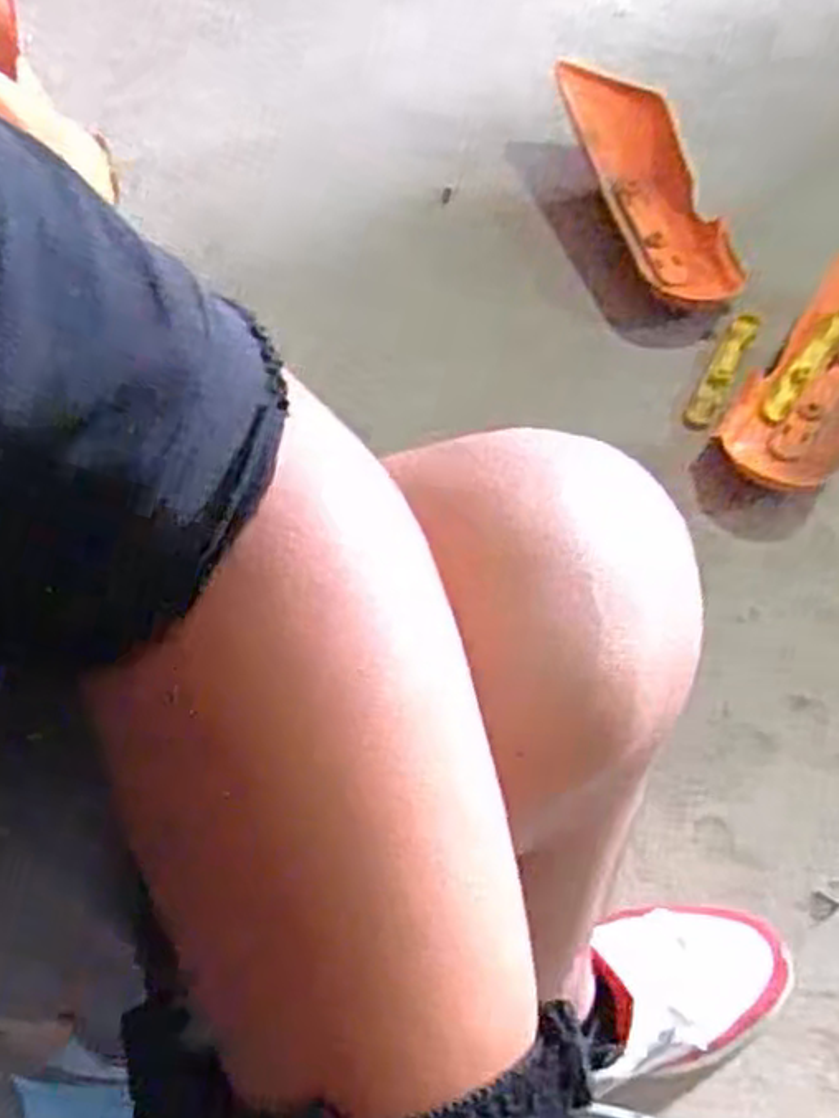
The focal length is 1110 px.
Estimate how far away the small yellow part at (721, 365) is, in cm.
103.7
